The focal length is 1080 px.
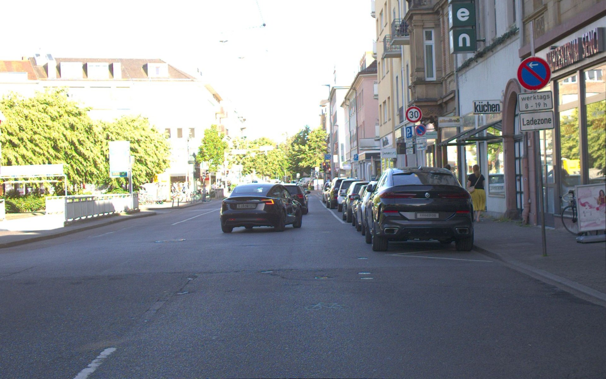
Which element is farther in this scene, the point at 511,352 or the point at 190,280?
the point at 190,280

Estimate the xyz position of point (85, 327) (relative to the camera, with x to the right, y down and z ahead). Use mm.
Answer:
(-2265, 1475, 11357)

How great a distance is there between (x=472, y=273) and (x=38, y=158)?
53.8m

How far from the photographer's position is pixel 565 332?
1029cm

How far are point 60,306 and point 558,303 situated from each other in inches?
239

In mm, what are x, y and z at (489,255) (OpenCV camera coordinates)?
(3631, 1333, 20859)

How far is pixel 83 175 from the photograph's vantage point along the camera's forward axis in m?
71.8

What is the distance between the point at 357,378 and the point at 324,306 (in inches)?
173

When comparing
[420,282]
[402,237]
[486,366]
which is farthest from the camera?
[402,237]

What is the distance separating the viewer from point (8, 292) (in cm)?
1571

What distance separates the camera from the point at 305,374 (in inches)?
330

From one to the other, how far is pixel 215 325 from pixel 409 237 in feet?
32.4

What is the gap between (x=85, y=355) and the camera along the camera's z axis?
9.47 m

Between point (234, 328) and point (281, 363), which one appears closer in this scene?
point (281, 363)

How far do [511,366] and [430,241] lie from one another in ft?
40.7

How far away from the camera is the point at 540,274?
16566mm

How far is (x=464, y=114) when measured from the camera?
40715mm

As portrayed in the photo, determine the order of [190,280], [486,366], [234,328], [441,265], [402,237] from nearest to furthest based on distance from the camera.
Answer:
[486,366]
[234,328]
[190,280]
[441,265]
[402,237]

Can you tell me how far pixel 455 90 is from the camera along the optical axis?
4363cm

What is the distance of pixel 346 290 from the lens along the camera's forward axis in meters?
14.4

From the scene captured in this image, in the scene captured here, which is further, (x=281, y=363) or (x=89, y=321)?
(x=89, y=321)

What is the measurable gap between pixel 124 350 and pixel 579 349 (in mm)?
4010

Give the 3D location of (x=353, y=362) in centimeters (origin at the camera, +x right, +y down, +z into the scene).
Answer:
(44, 146, 899)
